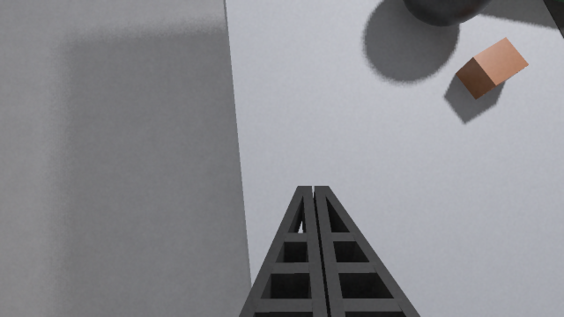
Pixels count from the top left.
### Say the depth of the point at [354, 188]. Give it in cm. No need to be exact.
Approximately 25 centimetres

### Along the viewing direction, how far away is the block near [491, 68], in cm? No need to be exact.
Approximately 24 centimetres

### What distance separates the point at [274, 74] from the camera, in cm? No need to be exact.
Approximately 27 centimetres

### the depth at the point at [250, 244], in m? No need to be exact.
Approximately 0.24 metres

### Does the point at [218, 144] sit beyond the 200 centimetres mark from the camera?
No

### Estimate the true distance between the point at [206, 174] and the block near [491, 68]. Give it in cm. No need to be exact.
Approximately 100 centimetres

